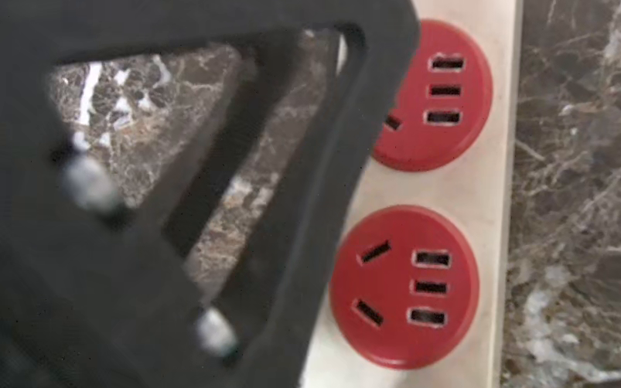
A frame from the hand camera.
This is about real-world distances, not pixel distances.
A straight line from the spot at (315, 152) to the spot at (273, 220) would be 0.012 m long.
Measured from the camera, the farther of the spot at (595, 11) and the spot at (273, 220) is the spot at (595, 11).
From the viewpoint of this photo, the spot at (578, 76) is 0.141 m away.
